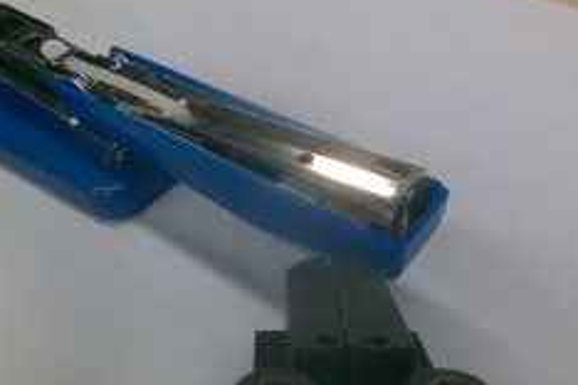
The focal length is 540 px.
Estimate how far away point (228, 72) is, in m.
0.212
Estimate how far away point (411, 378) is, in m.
0.072
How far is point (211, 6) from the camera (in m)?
0.248
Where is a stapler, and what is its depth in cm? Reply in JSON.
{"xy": [109, 127], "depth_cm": 15.2}
